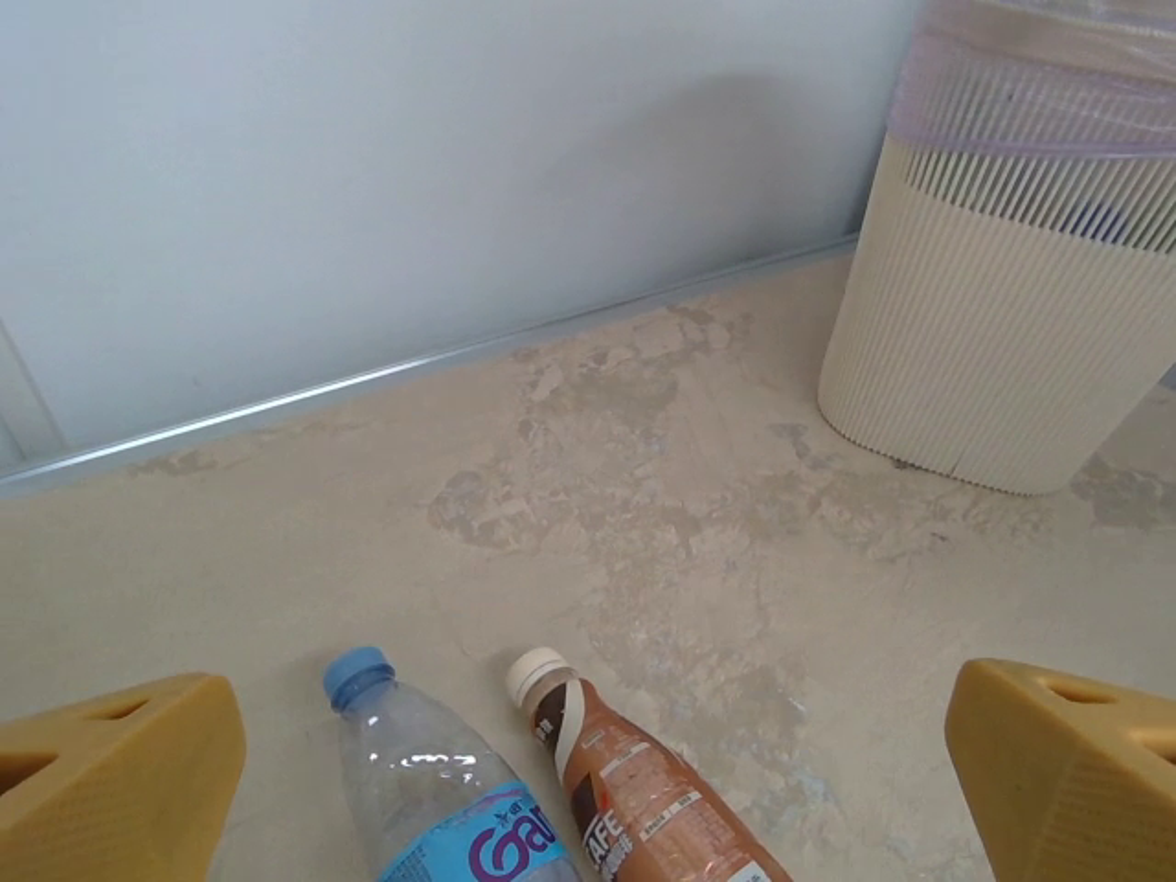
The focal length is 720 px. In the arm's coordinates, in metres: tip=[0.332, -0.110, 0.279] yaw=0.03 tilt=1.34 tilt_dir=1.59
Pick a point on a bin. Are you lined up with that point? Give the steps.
Bin: at (993, 313)
Going straight down, the gripper lands: below the image
Offset right in the image ≈ 0.257 m
Offset up in the image ≈ 0.335 m
Image right, in the arm's axes = (cos(yaw), sin(yaw)) = (cos(0.03), sin(0.03)) = (1.000, 0.030)
Image up, in the arm's axes = (-sin(yaw), cos(yaw)) = (-0.030, 1.000)
Move = offset right × image right + offset up × image up = 0.257 × (1.000, 0.030) + 0.335 × (-0.030, 1.000) = (0.247, 0.343) m
Goal = tip + move = (0.332, -0.110) + (0.247, 0.343) = (0.579, 0.233) m
Length of the move = √(0.247² + 0.343²) = 0.423 m
Lined up (within 0.02 m)? 0.423 ≥ 0.02, so no
